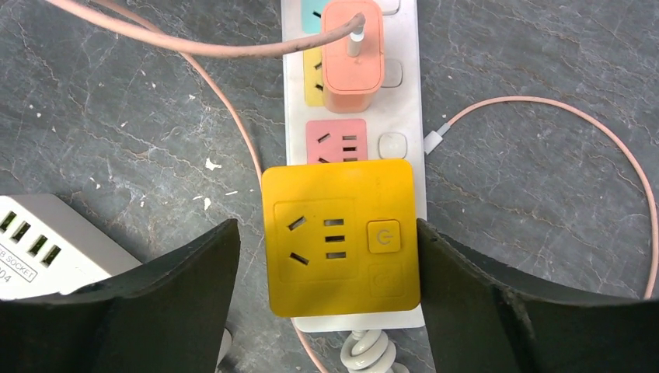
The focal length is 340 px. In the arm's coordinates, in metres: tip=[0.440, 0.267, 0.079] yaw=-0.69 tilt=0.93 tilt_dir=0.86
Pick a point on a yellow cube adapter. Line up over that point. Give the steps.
Yellow cube adapter: at (339, 215)
Spot straight below the gripper: (324, 225)
Offset right in the image ~ 0.005 m
Offset up in the image ~ 0.004 m
Image right, in the arm's axes = (cos(yaw), sin(yaw)) = (cos(-0.69), sin(-0.69)) = (0.771, -0.637)
Image up, in the arm's axes = (-sin(yaw), cos(yaw)) = (0.637, 0.771)
Move = offset right * image right + offset up * image up = 0.005 * (0.771, -0.637) + 0.004 * (0.637, 0.771) = (0.006, 0.000) m
New position = tip + move = (0.440, 0.267) + (0.006, 0.000) = (0.446, 0.267) m
Distance to move = sqrt(0.006**2 + 0.000**2) = 0.006 m
Lined up before the move (within 0.02 m)? 0.006 < 0.02, so yes
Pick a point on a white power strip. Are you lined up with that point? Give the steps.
White power strip: at (61, 256)
Spot straight below the gripper: (324, 225)
Offset right in the image ~ -0.147 m
Offset up in the image ~ -0.020 m
Image right, in the arm's axes = (cos(yaw), sin(yaw)) = (cos(-0.69), sin(-0.69)) = (0.771, -0.637)
Image up, in the arm's axes = (-sin(yaw), cos(yaw)) = (0.637, 0.771)
Move = offset right * image right + offset up * image up = -0.147 * (0.771, -0.637) + (-0.020) * (0.637, 0.771) = (-0.126, 0.078) m
New position = tip + move = (0.440, 0.267) + (-0.126, 0.078) = (0.314, 0.345) m
Distance to move = sqrt((-0.126)**2 + 0.078**2) = 0.148 m
Lined up (within 0.02 m)? 0.148 >= 0.02, so no
